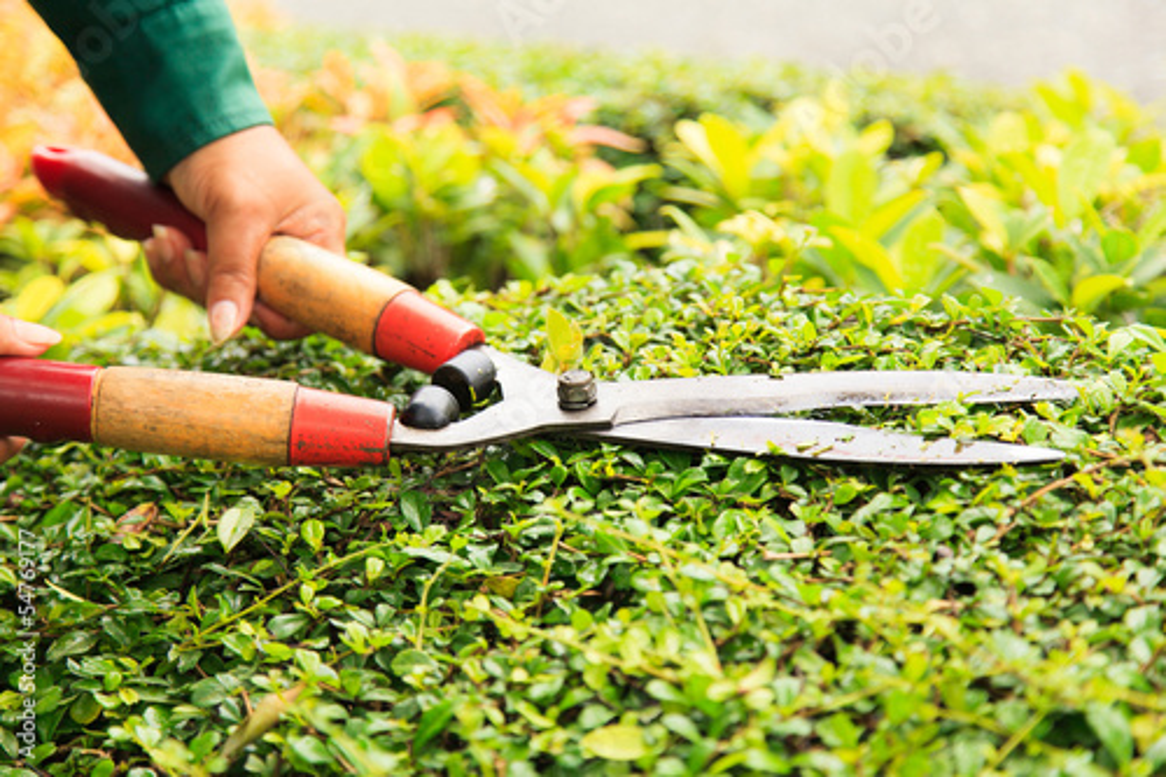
Measured from the camera, the sunlit leaf near x=1083, y=171 is 75 centimetres away.
The red handle grip near x=281, y=264 and the metal blade near x=705, y=402 differ in depth, and the closer of them is the metal blade.
Judging true size, the larger of the red handle grip near x=281, y=264 and the shear blade near x=812, y=442 is the red handle grip.
The span of the red handle grip near x=281, y=264 from edge to edge is 3 centimetres.
Tip to tip, the metal blade near x=705, y=402 measures about 30 centimetres.
The shear blade near x=812, y=442 is at a depth of 54 centimetres.
